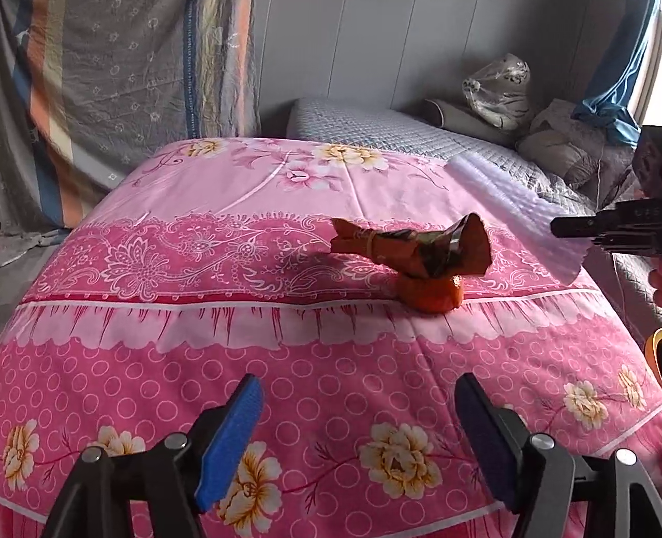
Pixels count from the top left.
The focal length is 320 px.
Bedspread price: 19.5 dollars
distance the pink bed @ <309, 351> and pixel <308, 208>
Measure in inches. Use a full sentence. Pixel <308, 208> lies at a distance from the pink bed @ <309, 351> of about 7.9 inches.
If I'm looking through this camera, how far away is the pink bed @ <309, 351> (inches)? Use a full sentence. From where the picture was taken, the pink bed @ <309, 351> is about 8.5 inches away.
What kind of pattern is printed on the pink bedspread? It has flowers, small circles and lacy swirls printed on it.
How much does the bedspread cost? The bedspread costs 19.5 dollars.
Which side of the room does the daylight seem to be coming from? The daylight seems to come from the right, where there's a bright gap beside the blue curtain.
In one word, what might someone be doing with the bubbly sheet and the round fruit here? Wrapping
